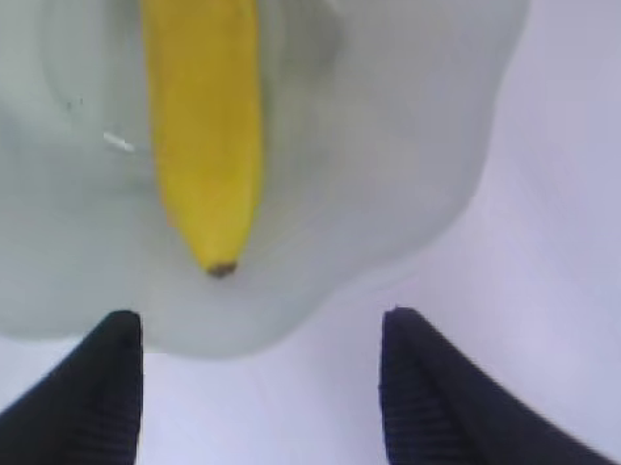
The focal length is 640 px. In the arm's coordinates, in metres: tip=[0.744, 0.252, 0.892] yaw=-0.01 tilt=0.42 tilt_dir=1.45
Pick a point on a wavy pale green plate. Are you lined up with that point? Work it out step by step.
Wavy pale green plate: pixel (395, 88)
Going straight down, the gripper lands at: (244, 285)
Offset right in the image ≈ 0.056 m
Offset up in the image ≈ 0.075 m
Image right, in the arm's axes = (cos(yaw), sin(yaw)) = (cos(-0.01), sin(-0.01)) = (1.000, -0.010)
Image up, in the arm's axes = (-sin(yaw), cos(yaw)) = (0.010, 1.000)
Move = offset right × image right + offset up × image up = 0.056 × (1.000, -0.010) + 0.075 × (0.010, 1.000) = (0.057, 0.074) m
Target = tip + move = (0.744, 0.252) + (0.057, 0.074) = (0.801, 0.326) m
Distance to move = √(0.057² + 0.074²) = 0.093 m
Lined up (within 0.02 m)? 0.093 ≥ 0.02, so no
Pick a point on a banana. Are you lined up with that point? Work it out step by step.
Banana: pixel (200, 88)
Going straight down, the gripper lands at: (244, 285)
Offset right in the image ≈ -0.016 m
Offset up in the image ≈ 0.066 m
Image right, in the arm's axes = (cos(yaw), sin(yaw)) = (cos(-0.01), sin(-0.01)) = (1.000, -0.010)
Image up, in the arm's axes = (-sin(yaw), cos(yaw)) = (0.010, 1.000)
Move = offset right × image right + offset up × image up = -0.016 × (1.000, -0.010) + 0.066 × (0.010, 1.000) = (-0.015, 0.066) m
Target = tip + move = (0.744, 0.252) + (-0.015, 0.066) = (0.729, 0.318) m
Distance to move = √((-0.015)² + 0.066²) = 0.068 m
Lined up (within 0.02 m)? 0.068 ≥ 0.02, so no
